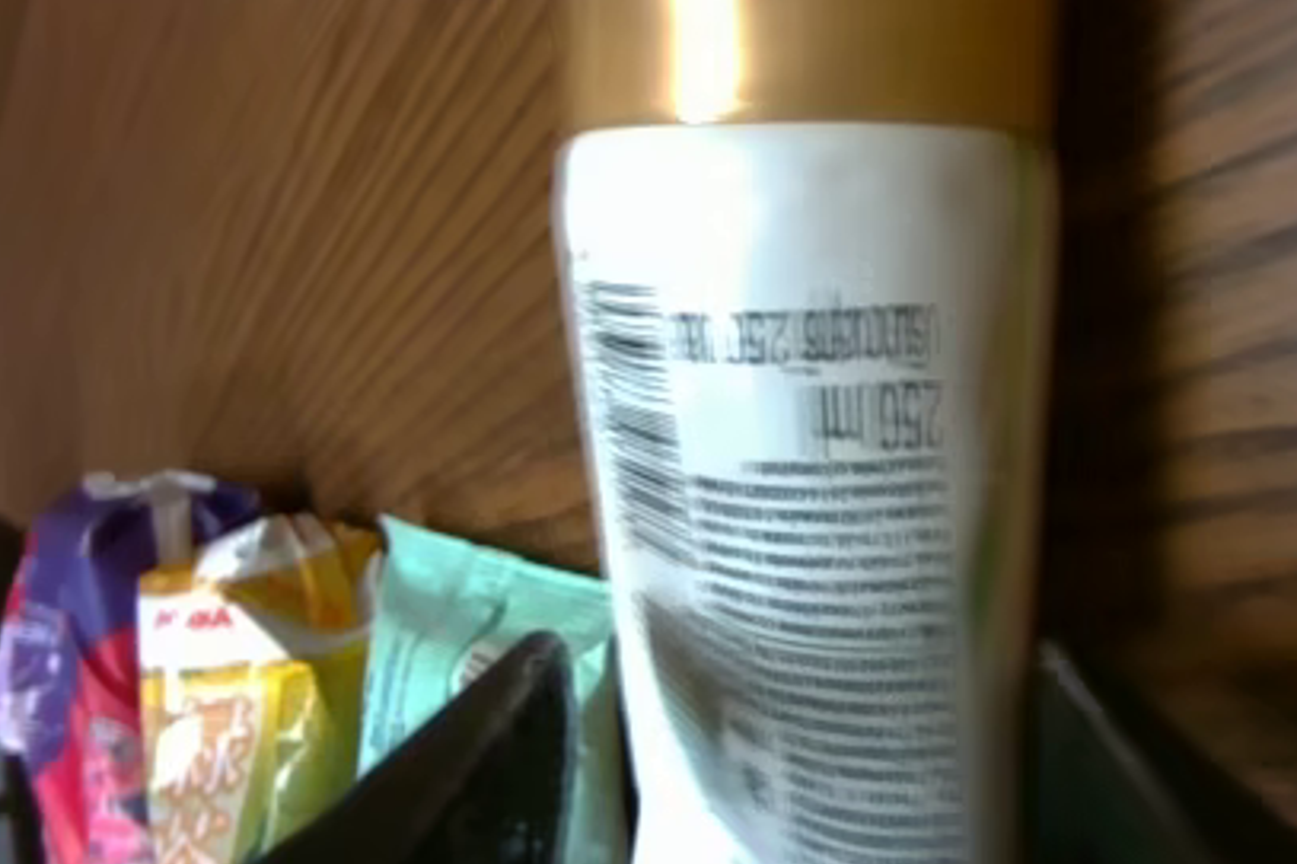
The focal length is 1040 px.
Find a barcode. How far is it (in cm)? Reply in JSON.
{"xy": [623, 317], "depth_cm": 8.9}
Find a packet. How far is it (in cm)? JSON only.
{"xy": [466, 597], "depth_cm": 19.5}
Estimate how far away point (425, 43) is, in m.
0.222
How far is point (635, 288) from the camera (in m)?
0.087
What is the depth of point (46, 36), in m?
0.545
